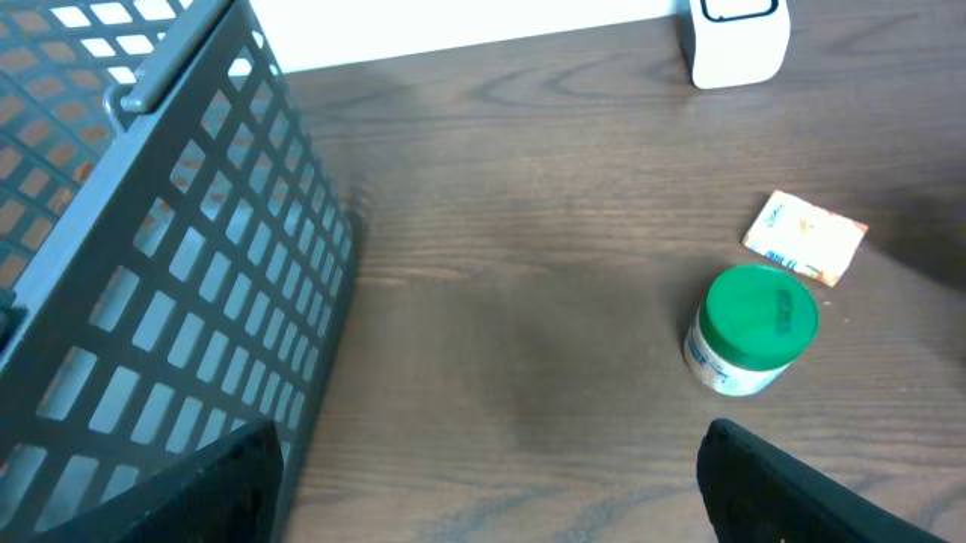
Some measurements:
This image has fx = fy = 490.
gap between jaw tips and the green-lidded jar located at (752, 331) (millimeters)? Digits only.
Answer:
266
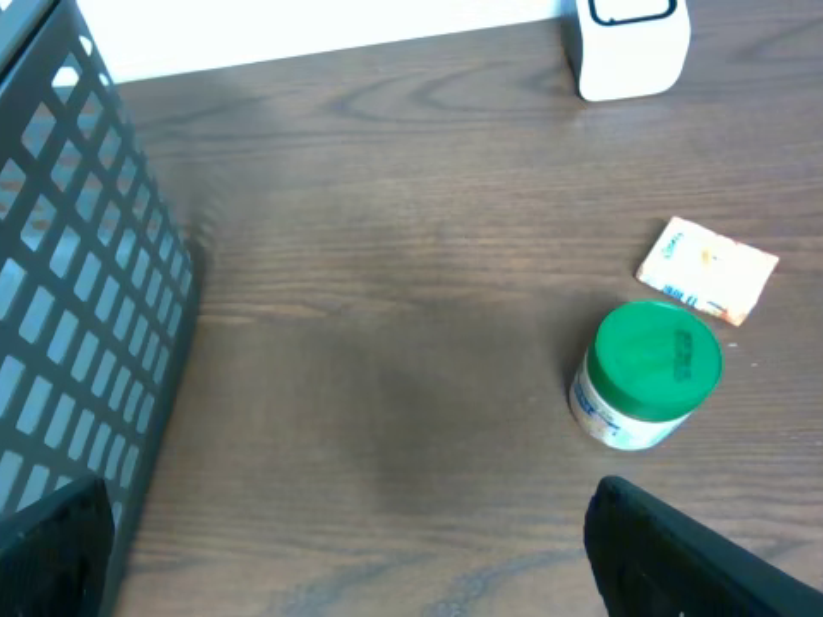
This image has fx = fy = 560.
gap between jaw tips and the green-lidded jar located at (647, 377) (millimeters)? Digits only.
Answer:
266
